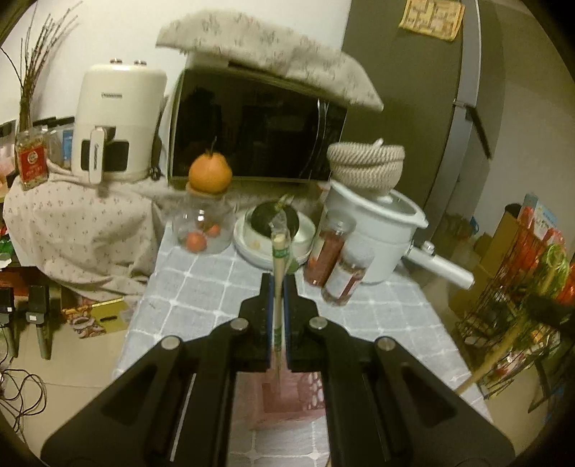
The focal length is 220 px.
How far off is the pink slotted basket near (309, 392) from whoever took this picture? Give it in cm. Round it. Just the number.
23
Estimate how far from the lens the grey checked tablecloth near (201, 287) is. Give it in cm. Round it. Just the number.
35
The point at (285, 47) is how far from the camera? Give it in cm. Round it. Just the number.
36
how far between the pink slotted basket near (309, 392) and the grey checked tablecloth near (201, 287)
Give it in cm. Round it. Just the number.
24
